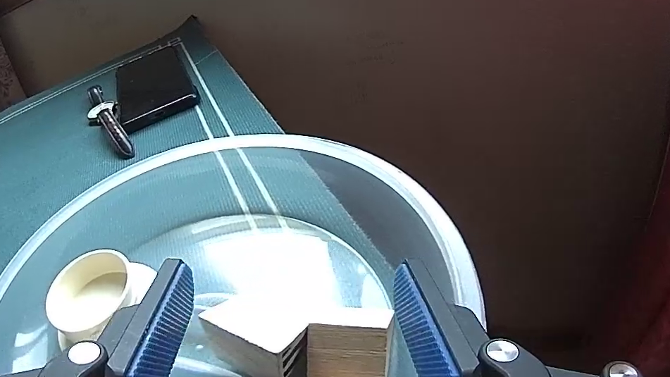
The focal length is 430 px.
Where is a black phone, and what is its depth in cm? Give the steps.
Location: (154, 86)
Edge pixels: (117, 102), (188, 72)
Span in pixels = √((188 − 117)² + (102 − 72)²) = 77 px
Actual span ≈ 7.4 cm
Distance from the camera = focal length × actual span / span in pixels = 430 × 7.4 / 77 = 41.3 cm
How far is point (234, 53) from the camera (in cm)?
55.0
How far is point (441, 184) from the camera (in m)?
0.560
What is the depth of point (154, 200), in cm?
24.0
